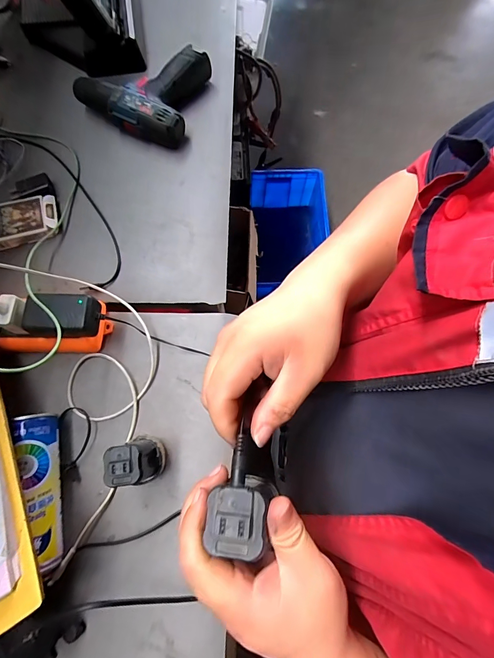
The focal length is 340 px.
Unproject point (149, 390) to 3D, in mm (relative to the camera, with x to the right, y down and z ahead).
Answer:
(-124, 78, 431)

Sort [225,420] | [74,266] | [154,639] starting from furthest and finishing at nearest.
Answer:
[74,266]
[154,639]
[225,420]

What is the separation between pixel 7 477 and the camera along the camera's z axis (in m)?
0.33

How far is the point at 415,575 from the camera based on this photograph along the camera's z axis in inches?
7.92

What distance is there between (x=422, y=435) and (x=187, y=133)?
549 mm

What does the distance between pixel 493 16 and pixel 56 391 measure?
2.73 metres

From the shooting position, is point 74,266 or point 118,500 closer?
point 118,500

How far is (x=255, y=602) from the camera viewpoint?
0.20 m

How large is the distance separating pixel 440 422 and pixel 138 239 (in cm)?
44.2

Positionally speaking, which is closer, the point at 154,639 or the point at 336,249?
the point at 336,249

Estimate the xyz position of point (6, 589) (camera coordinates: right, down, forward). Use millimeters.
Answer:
(-206, 224, 288)

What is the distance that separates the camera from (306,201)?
1.59 m

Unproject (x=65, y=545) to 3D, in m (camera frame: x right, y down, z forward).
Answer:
(-0.204, 0.244, 0.379)

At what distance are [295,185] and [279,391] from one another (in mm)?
1443

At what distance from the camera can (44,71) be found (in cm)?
59.4

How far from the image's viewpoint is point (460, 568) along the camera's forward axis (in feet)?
0.59

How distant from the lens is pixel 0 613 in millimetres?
285

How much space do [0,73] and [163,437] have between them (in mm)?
680

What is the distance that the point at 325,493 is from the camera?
0.31 m

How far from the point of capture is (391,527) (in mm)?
235

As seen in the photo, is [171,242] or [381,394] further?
[171,242]

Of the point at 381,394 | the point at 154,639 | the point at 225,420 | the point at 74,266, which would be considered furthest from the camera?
the point at 74,266

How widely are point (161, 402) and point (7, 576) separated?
0.21 m
